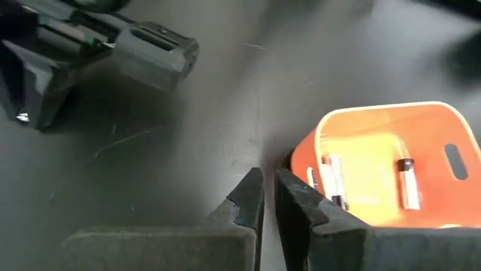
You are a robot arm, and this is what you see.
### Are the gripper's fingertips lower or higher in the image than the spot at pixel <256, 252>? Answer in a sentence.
The gripper's fingertips are higher in the image.

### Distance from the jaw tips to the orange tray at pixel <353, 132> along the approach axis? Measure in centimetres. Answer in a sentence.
Measured along the approach axis, the fingertips are short of the orange tray at pixel <353, 132> by 12.0 cm.

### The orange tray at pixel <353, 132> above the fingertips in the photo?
Yes.

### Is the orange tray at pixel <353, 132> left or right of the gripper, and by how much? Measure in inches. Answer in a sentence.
To line the gripper up with the orange tray at pixel <353, 132>, it needs to move 3.7 in right.

